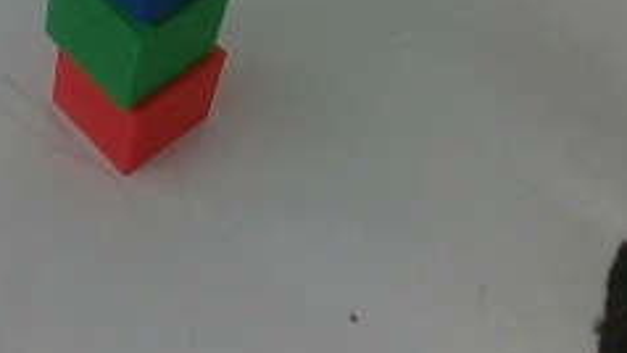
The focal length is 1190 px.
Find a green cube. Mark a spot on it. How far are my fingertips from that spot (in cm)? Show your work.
Where the fingertips would meet: pixel (256, 327), depth ≈ 11.9 cm
Green cube: pixel (133, 54), depth ≈ 44.5 cm
Ahead = object depth - fingertip depth = 44.5 - 11.9 = 32.6 cm
Right of the fingertips ≈ -2.6 cm
Down from the fingertips ≈ -1.4 cm
Straight-line distance = √(ahead² + right² + down²) = √(32.6² + (-2.6)² + (-1.4)²) = 32.7 cm
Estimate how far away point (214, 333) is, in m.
0.473
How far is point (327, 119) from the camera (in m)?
0.546
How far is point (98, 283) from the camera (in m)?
0.477
